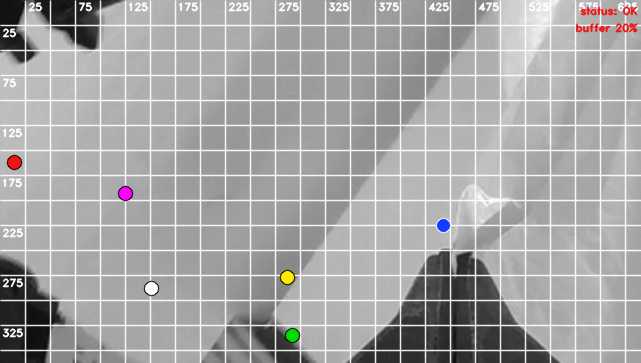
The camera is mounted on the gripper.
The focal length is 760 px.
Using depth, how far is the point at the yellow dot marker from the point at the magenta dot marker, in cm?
24.2
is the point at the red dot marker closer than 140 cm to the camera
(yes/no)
Yes
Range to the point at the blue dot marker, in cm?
82.4
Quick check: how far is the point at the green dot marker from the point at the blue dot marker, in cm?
23.1
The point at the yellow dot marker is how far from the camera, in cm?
102.2
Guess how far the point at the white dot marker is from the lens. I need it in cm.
94.3
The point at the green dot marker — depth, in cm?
91.3
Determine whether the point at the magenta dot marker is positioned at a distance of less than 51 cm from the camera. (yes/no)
No
